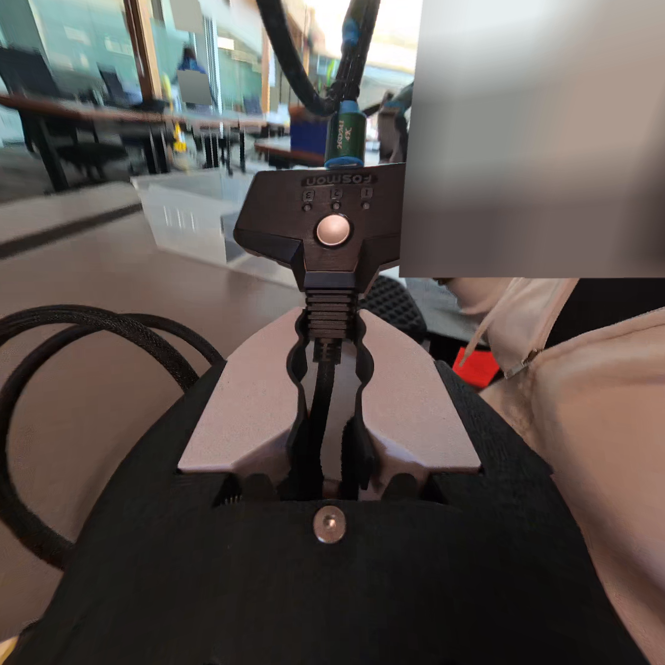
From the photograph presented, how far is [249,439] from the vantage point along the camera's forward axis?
2.69 inches

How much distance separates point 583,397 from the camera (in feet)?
0.578

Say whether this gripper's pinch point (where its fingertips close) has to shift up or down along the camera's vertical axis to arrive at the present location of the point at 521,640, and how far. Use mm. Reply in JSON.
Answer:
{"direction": "down", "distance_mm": 51}

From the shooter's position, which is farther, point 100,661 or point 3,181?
point 3,181

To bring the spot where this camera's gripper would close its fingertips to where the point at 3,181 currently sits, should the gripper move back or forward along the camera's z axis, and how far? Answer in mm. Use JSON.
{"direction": "forward", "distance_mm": 2530}

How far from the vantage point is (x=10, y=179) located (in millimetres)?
2726

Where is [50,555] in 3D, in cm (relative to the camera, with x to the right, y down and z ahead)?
(-12.8, 10.1, 12.6)

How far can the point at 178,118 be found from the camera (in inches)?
96.17

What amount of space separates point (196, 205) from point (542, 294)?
0.428 metres

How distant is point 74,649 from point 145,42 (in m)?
5.229

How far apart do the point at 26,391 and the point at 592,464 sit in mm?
402

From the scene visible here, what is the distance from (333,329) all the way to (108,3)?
21.106 feet

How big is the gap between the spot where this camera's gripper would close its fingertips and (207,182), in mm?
528

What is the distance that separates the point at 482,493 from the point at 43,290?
47.2cm

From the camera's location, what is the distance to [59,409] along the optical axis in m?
0.216

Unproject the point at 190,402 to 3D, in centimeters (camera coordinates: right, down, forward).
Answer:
(-4.0, 2.0, 7.8)

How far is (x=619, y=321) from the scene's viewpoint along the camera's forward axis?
18.1 centimetres

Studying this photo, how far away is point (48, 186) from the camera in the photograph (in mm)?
2727

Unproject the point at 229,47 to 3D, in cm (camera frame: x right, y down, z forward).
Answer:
(-178.8, -493.8, 484.3)

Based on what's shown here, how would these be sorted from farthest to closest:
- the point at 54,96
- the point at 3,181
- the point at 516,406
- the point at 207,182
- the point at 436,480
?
the point at 3,181 > the point at 54,96 > the point at 207,182 > the point at 516,406 > the point at 436,480

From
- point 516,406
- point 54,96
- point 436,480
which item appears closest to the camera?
point 436,480

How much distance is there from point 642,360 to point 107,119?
281.5 centimetres

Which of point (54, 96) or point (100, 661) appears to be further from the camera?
point (54, 96)

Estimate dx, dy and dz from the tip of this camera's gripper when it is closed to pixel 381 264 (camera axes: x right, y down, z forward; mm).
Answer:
(21, -18, -31)

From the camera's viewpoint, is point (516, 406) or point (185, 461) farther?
point (516, 406)

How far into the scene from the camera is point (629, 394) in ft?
0.515

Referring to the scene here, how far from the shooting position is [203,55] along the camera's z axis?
464.4cm
